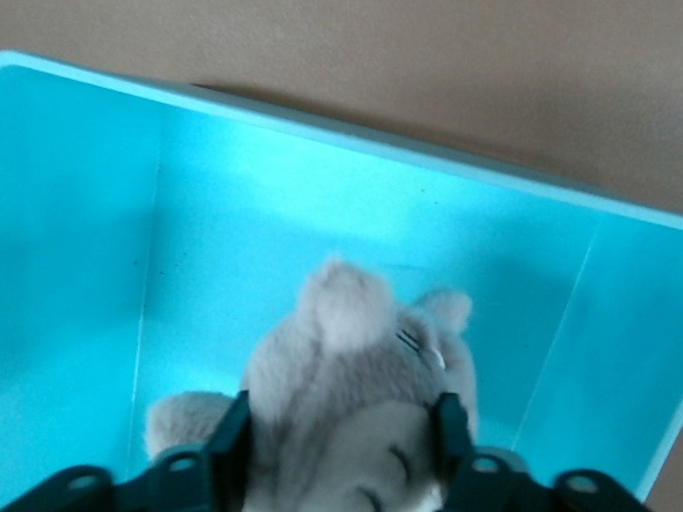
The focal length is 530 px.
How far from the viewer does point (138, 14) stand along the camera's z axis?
24.7 centimetres

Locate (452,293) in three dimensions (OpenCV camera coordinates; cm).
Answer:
(4.4, 1.5, 20.5)

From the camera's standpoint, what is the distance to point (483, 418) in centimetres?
28.8

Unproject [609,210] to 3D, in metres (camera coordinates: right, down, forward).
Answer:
(0.079, -0.014, 0.148)

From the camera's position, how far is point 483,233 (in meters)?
0.255

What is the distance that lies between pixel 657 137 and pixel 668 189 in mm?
26

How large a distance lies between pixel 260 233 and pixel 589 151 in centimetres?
16.5

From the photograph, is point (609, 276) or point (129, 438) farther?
point (129, 438)

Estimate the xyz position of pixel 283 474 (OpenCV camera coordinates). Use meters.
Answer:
(-0.015, 0.057, 0.140)

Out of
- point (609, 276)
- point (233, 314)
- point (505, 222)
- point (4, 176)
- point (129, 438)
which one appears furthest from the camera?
point (129, 438)

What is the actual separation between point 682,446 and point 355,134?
25.8 centimetres

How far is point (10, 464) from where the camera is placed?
229 mm

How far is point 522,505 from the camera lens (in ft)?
0.352

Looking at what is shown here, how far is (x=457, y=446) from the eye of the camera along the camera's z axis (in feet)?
0.412

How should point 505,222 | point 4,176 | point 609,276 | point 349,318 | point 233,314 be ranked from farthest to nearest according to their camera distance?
point 233,314 > point 505,222 > point 609,276 > point 4,176 > point 349,318

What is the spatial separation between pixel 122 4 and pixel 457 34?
0.156 metres

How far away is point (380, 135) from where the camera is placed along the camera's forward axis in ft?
0.635

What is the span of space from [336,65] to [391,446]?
6.78 inches

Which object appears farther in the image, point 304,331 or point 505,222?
point 505,222

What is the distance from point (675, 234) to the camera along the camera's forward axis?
18.1 centimetres

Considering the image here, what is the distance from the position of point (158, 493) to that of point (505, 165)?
16.1 cm

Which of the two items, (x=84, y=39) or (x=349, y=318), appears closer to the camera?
(x=349, y=318)

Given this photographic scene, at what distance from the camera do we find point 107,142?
0.224 meters
